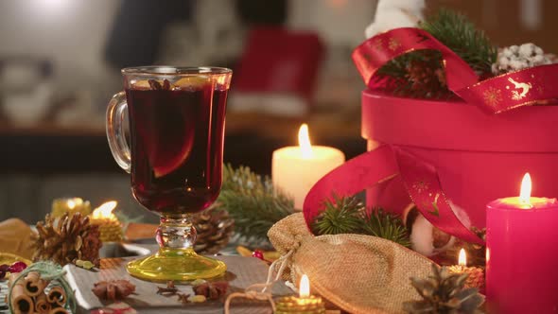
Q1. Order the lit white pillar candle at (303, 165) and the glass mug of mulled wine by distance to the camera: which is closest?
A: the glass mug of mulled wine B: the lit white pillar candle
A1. A

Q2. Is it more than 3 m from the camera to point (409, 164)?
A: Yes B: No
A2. B

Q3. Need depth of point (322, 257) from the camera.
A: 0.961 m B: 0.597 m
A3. A

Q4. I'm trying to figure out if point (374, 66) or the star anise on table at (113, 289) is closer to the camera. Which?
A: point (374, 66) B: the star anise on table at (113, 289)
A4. B

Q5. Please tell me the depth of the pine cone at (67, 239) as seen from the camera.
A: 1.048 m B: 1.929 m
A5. A

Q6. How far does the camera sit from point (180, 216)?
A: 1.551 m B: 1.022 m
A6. B

